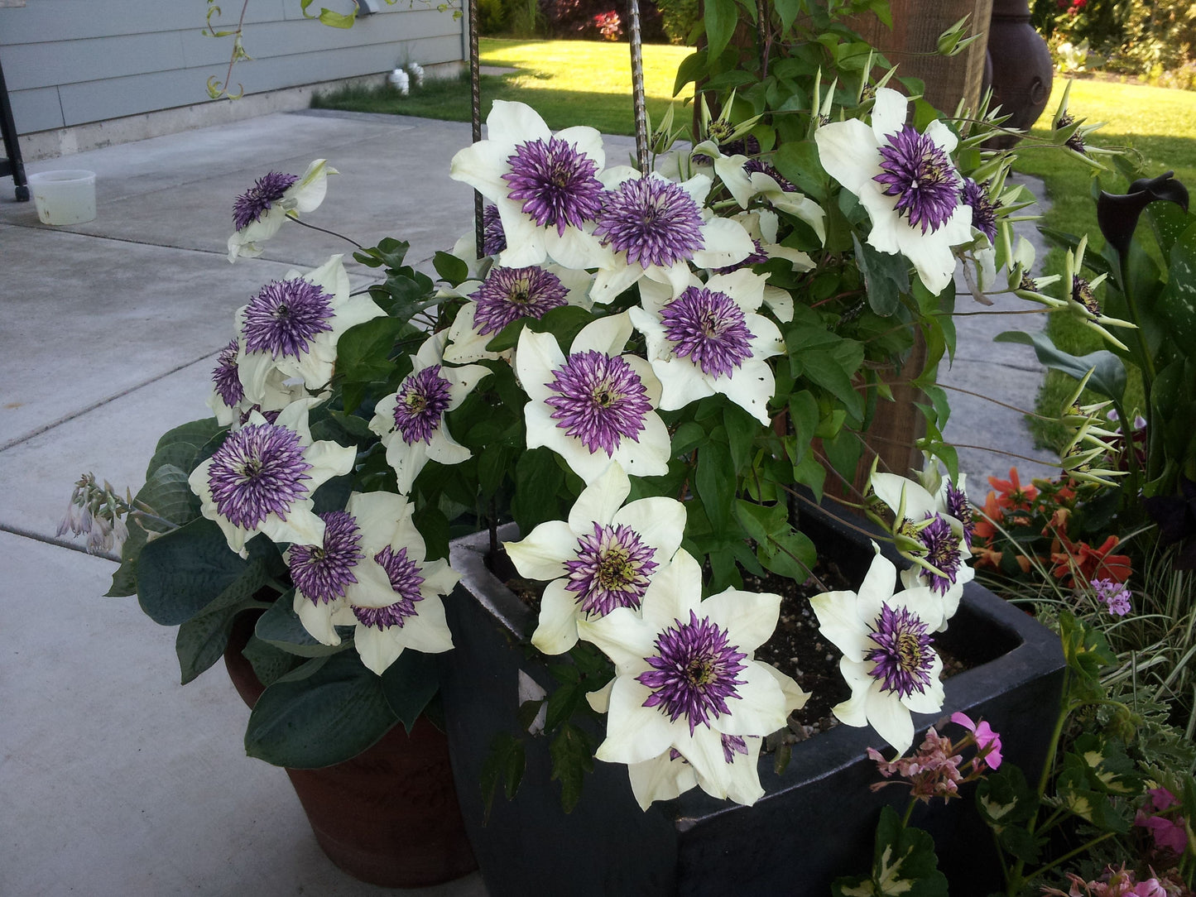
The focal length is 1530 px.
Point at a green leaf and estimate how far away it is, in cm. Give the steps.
Position in the image: (319, 717)
Edges: (245, 745), (383, 693)
Size in the image = sqrt((383 - 245)^2 + (745 - 693)^2) = 147 px
Real size: about 9.8 cm
Depth = focal length * real size / size in the image = 1530 * 9.8 / 147 = 102.0 cm
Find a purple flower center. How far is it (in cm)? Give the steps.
Position in the image: (693, 672)
Edges: (689, 732), (706, 617)
Size in the image = sqrt((706 - 689)^2 + (732 - 617)^2) = 116 px
Real size: about 5.5 cm
Depth = focal length * real size / size in the image = 1530 * 5.5 / 116 = 72.5 cm
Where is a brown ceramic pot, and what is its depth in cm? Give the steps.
Position in the image: (378, 799)
Edges: (225, 650), (459, 875)
Size in the image = sqrt((459 - 225)^2 + (875 - 650)^2) = 325 px
Real size: about 23.8 cm
Depth = focal length * real size / size in the image = 1530 * 23.8 / 325 = 112.0 cm
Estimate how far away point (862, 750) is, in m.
0.833
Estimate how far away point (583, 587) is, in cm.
74.8
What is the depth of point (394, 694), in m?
1.016
